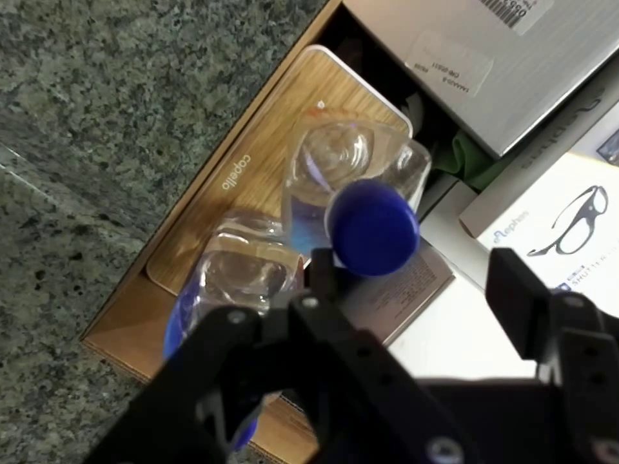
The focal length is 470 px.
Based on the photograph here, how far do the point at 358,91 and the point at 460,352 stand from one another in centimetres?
18.9

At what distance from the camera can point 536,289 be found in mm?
134

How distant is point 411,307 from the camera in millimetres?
315

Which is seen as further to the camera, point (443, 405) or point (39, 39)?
point (39, 39)

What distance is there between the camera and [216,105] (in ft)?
1.572

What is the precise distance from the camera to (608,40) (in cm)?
26.6

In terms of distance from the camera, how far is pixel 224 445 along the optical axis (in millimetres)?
98

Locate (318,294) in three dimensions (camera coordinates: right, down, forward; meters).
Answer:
(0.002, 0.017, 0.129)

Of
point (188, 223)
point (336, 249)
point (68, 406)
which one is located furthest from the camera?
point (68, 406)

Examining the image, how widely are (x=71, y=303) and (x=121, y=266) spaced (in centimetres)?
5.6

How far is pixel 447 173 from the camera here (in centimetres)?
36.3

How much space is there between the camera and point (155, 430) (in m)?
0.084

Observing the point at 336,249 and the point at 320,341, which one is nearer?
the point at 320,341

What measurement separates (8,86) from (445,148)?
41.5 centimetres

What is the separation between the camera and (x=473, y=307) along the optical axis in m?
0.308

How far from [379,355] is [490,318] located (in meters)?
0.243

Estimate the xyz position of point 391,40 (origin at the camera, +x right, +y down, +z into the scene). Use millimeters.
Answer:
(54, -126, 310)
